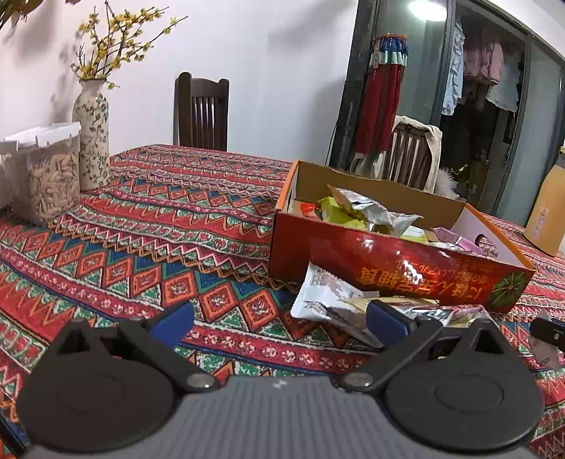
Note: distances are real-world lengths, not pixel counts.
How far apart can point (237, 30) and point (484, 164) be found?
147.07 inches

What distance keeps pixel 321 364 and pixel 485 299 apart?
0.22 m

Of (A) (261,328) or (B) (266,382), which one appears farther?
(A) (261,328)

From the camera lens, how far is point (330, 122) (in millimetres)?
1833

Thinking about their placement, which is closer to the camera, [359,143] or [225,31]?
[225,31]

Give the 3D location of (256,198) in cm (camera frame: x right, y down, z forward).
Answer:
(-4.1, -5.0, 43.2)

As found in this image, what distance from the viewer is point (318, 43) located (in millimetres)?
1569

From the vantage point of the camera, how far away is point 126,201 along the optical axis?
36.5 cm

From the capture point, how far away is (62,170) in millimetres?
282

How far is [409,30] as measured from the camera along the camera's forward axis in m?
1.52

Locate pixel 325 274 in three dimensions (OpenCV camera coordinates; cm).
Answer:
(3.8, 4.0, 23.6)

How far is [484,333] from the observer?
0.252 ft

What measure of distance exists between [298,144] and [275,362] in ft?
6.14

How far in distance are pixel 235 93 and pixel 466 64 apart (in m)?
2.69

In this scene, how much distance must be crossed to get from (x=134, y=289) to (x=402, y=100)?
7.124 feet

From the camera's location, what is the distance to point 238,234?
33.0 cm

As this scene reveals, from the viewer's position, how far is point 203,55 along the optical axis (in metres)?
0.84

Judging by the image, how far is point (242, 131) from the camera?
156.3cm

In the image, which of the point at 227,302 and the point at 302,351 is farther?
the point at 227,302

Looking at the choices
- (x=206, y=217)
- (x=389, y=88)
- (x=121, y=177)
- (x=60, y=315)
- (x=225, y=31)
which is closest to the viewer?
(x=60, y=315)

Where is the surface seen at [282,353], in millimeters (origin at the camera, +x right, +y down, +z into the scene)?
(0, 91, 186)

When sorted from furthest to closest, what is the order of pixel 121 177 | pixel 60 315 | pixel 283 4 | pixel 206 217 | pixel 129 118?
pixel 283 4
pixel 129 118
pixel 121 177
pixel 206 217
pixel 60 315

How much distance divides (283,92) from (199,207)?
5.419 ft
